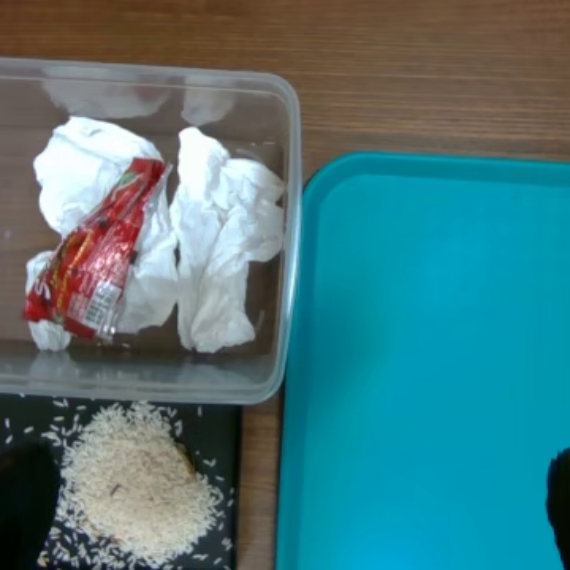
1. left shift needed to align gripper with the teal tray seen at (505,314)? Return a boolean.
false
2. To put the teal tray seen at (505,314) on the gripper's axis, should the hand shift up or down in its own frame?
down
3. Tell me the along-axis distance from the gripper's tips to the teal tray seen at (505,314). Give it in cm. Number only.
26.0
